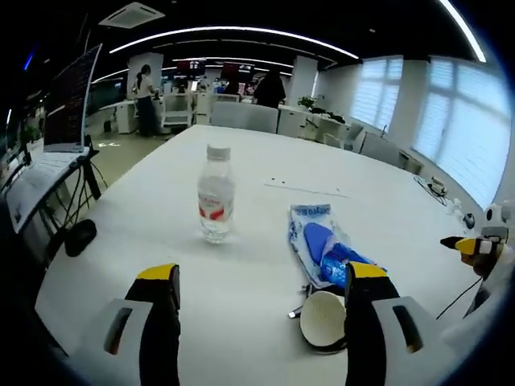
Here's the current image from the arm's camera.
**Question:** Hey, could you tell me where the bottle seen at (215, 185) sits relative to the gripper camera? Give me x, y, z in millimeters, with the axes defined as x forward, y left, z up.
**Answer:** [222, 63, 8]

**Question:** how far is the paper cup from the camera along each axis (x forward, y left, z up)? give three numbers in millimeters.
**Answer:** [154, -73, -150]

